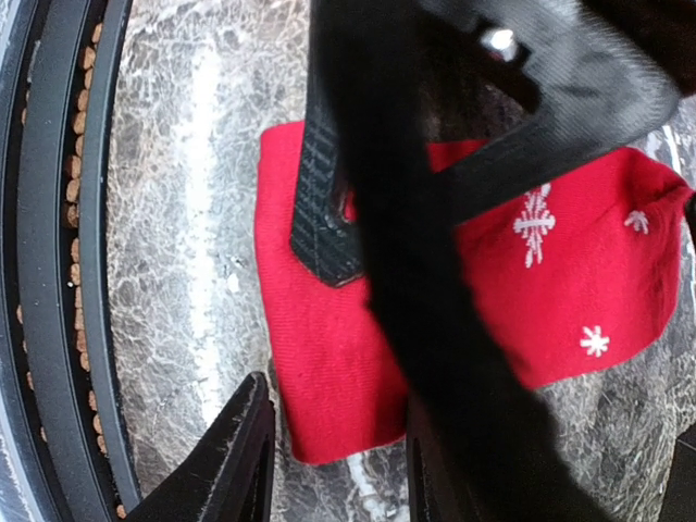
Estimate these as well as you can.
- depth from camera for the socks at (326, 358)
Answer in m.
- 0.095 m
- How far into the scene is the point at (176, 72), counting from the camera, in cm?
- 9.8 cm
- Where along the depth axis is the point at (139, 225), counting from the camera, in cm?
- 10.1 cm
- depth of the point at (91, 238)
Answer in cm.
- 10.0 cm
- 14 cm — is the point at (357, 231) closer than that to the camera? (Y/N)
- Y
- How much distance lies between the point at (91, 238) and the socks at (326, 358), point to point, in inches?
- 3.2 in
